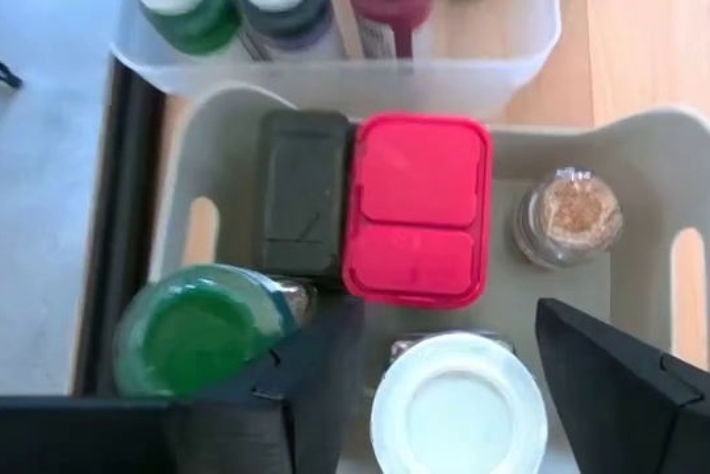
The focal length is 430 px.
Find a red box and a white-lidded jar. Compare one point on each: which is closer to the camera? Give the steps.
Red box: at (417, 204), depth ≈ 14.2 cm
White-lidded jar: at (449, 403), depth ≈ 10.7 cm
Comparison: 10.7 < 14.2
Answer: white-lidded jar
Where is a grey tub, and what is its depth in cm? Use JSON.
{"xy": [697, 171], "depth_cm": 15.3}
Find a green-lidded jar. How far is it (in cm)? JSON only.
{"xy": [196, 328], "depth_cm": 11.0}
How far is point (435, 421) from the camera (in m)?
0.11
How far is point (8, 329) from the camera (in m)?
1.06
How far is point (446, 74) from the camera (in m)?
0.18
